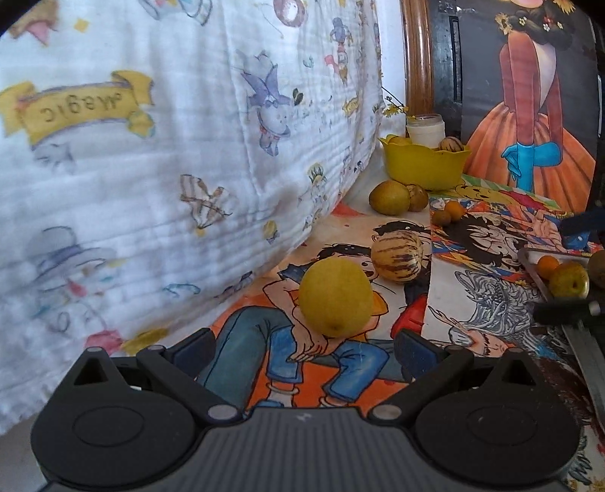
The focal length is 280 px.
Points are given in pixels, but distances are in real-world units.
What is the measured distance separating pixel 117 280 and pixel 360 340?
16.1 cm

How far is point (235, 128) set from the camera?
14.0 cm

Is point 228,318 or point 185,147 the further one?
point 228,318

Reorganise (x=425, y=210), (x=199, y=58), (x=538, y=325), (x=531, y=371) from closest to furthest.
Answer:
(x=531, y=371) → (x=199, y=58) → (x=538, y=325) → (x=425, y=210)

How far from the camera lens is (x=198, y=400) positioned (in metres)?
0.06

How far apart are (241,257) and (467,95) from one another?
90.5 cm

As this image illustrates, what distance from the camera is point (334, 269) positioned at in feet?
0.62

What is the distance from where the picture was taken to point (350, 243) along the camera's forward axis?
0.33m

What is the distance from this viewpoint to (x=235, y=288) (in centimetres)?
18.1

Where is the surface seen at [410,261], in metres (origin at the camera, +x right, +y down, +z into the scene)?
(0.091, -0.001, 0.231)

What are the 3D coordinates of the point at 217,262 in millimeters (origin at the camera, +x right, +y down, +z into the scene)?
(-49, 0, 153)

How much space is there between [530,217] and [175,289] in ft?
1.75

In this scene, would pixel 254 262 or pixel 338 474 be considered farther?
pixel 254 262

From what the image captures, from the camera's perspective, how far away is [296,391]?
0.15 m

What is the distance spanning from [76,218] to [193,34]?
0.10m

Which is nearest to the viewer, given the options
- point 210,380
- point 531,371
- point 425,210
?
point 531,371

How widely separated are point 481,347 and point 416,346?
11.5 cm

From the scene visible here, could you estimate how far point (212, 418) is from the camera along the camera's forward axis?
55 millimetres

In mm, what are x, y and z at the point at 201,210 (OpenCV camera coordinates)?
(-52, -26, 133)

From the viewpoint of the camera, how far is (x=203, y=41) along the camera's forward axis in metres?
0.10

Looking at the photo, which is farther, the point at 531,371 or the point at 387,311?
the point at 387,311

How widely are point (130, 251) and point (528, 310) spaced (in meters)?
0.31

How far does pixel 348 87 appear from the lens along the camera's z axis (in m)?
0.27
